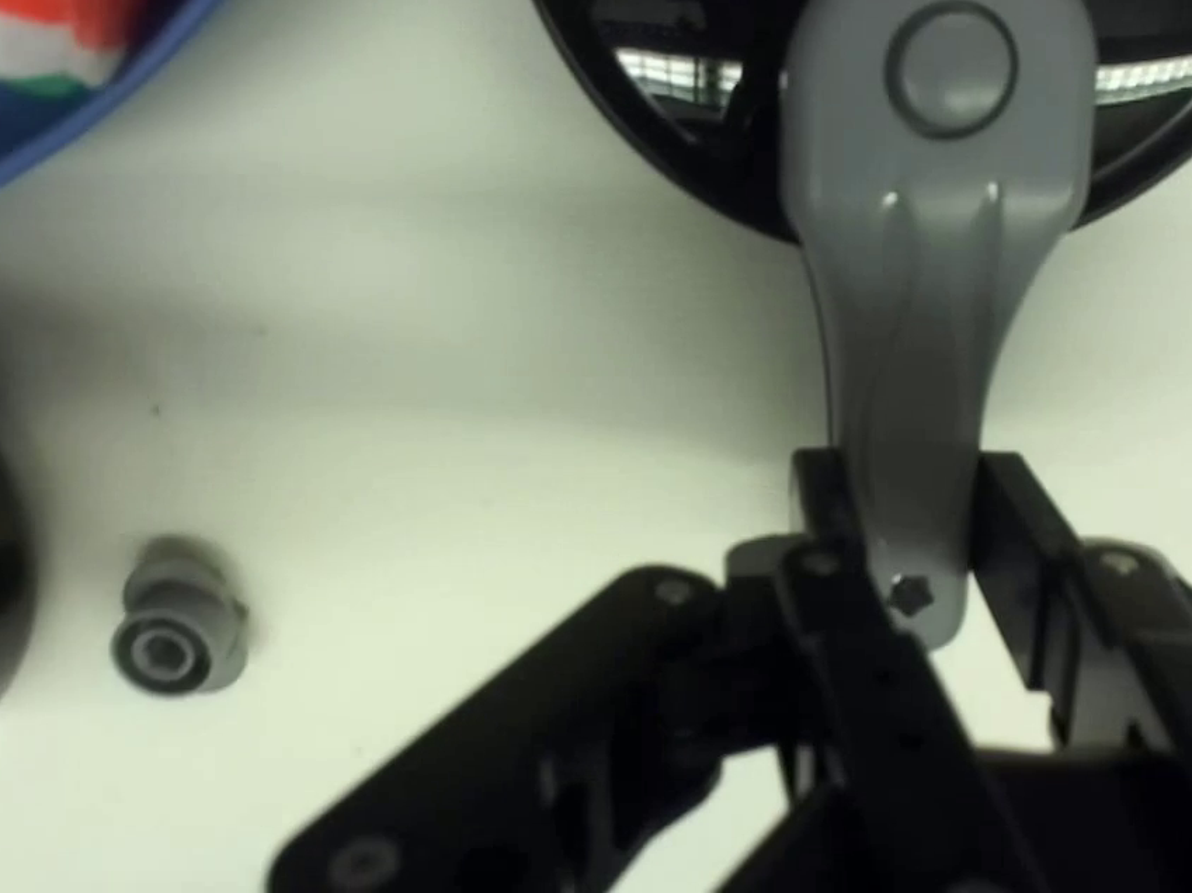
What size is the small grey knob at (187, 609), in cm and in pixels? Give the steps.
Physical span ≈ 2.8 cm
Opposite edges: (170, 695), (200, 547)
Span in the image = sqrt((200 - 170)^2 + (695 - 547)^2) = 151 px
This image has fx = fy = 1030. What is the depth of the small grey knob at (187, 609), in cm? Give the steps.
Distance = focal length * physical span / span in the image = 1030 * 2.8 / 151 = 19.1 cm
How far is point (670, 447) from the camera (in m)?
0.199
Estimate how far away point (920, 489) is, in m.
0.160
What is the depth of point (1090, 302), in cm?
19.2
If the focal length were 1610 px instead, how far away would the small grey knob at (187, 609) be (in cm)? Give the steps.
Distance = focal length * physical span / span in the image = 1610 * 2.8 / 151 = 29.9 cm
